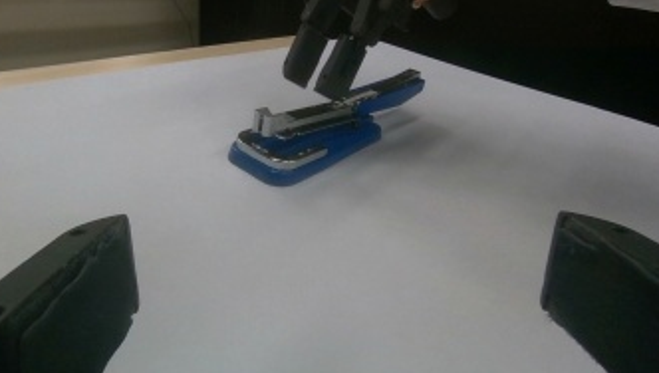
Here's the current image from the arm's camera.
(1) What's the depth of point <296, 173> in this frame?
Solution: 28.7 cm.
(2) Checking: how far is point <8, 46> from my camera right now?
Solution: Approximately 130.9 cm.
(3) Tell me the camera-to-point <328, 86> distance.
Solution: 29.3 cm or so.
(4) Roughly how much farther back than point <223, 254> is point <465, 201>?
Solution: Something like 9.3 cm.
